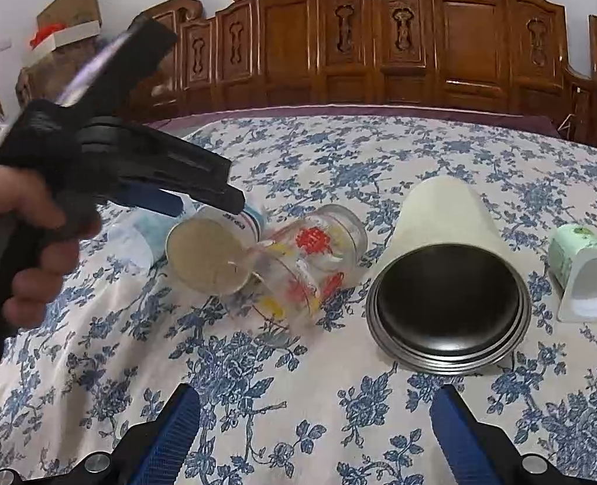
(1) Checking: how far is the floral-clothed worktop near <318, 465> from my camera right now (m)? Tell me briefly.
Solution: Somewhere near 0.161 m.
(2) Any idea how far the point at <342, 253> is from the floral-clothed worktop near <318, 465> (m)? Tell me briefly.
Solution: My estimate is 0.140 m.
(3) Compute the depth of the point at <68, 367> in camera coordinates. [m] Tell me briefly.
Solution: Its depth is about 0.242 m.
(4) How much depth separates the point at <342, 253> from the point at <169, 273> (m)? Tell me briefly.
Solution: The point at <169, 273> is 0.078 m farther back.
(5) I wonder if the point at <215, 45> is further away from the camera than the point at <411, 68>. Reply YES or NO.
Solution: YES.
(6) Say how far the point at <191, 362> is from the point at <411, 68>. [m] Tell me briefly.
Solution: About 1.256 m.
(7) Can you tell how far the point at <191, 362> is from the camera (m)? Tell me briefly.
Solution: Its depth is about 0.233 m.
